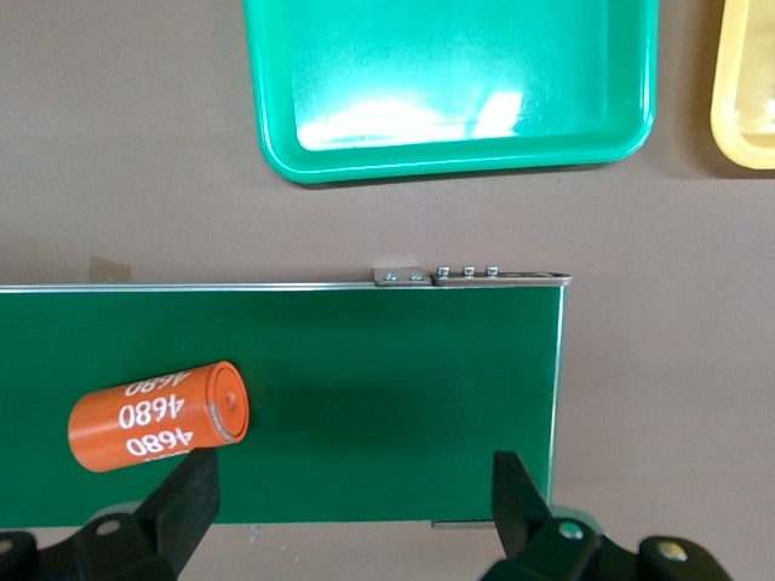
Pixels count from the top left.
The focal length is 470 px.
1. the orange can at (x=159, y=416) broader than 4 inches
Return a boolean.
false
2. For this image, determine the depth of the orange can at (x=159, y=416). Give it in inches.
9.8 inches
